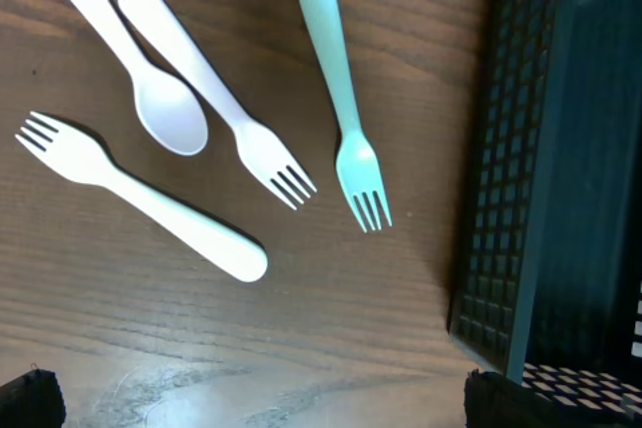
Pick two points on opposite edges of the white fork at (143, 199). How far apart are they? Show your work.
Actual size ≈ 15.8 cm
Edges: (26, 124), (261, 275)
Apparent size = sqrt((261 - 26)^2 + (275 - 124)^2) = 279 px
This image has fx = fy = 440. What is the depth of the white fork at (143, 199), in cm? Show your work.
Distance from the camera = focal length * actual size / apparent size = 440 * 15.8 / 279 = 24.9 cm
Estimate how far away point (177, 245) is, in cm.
25.2
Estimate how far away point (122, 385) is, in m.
0.25
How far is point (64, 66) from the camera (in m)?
0.24
